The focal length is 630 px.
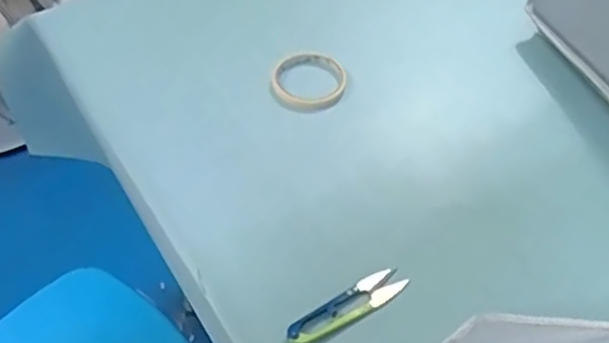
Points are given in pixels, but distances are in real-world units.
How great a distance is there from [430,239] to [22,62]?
660mm

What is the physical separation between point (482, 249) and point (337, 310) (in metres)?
0.162

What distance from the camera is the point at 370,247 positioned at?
600 millimetres

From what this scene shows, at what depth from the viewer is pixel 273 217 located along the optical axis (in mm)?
640

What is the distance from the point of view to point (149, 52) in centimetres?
74.8

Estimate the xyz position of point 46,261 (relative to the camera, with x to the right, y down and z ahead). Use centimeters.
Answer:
(-57.3, 20.1, 137.2)

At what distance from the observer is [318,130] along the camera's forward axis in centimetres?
71.0

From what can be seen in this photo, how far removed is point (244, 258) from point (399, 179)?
7.36 inches

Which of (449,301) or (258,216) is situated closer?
(449,301)

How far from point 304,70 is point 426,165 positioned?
0.191 m

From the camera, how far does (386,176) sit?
667 mm

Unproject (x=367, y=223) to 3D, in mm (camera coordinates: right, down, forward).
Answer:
(62, 51, 626)

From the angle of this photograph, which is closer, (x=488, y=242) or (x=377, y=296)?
(x=377, y=296)

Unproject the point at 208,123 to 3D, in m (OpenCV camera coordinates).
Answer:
(-0.107, -0.053, 0.700)

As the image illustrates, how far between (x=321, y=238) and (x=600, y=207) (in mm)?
284

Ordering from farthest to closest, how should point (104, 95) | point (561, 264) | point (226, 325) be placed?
point (104, 95), point (561, 264), point (226, 325)

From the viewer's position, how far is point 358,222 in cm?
62.7

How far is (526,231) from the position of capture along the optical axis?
0.624 meters

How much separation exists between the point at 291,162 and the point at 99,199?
2.772ft

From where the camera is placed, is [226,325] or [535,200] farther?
[535,200]

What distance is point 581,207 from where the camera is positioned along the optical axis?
2.124 ft

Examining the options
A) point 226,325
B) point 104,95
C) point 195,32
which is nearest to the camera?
point 226,325

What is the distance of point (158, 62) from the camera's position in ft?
2.425
